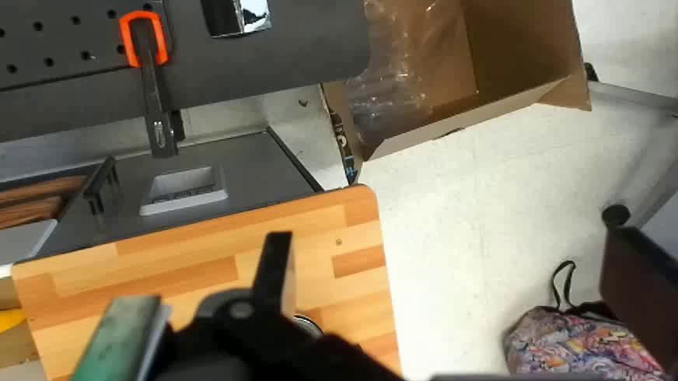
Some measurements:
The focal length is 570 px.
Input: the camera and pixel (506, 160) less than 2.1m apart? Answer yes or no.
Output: Yes
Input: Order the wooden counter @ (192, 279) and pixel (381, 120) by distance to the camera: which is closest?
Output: The wooden counter @ (192, 279)
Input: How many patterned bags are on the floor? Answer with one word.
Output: One
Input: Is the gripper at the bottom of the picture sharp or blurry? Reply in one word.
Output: Blurry
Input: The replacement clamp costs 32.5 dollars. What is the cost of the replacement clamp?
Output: The replacement clamp costs 32.5 dollars.
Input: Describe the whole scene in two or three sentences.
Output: The view looks down on a work area with a striped wooden surface, a dark surface with a clamp on its edge, and a pale floor. An open cardboard box holding clear plastic wrapping sits near the top, and a colourful patterned bag lies on the floor at the lower right. Dark, out-of-focus parts of the gripper cover some of the wooden surface.
